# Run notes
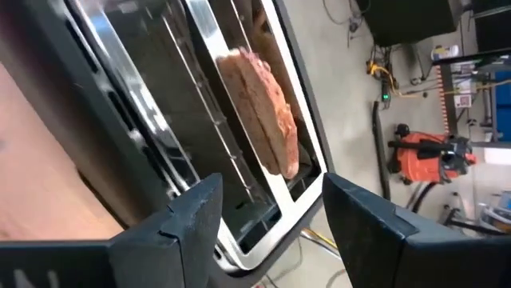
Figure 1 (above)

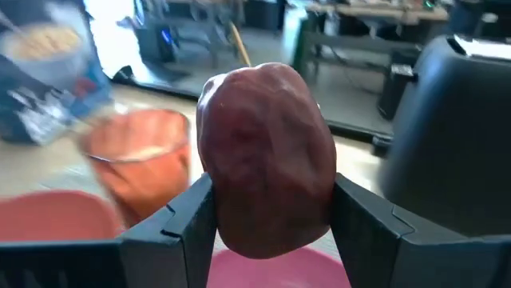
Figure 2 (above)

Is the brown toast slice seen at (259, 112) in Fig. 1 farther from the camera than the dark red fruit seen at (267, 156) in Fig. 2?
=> Yep
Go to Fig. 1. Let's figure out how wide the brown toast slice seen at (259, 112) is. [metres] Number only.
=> 0.026
